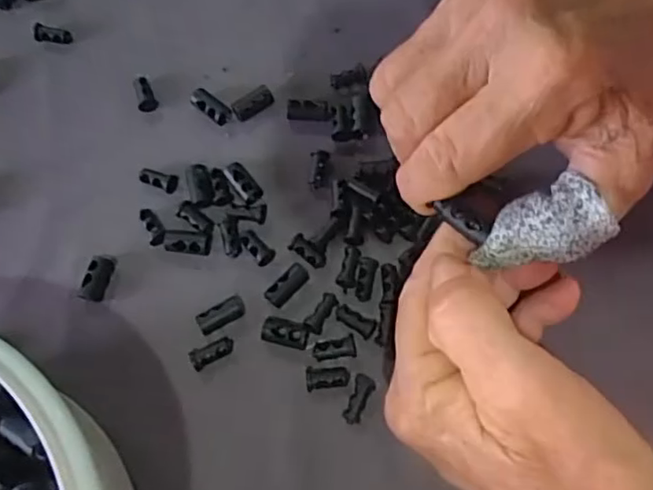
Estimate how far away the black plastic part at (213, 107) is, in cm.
28.6
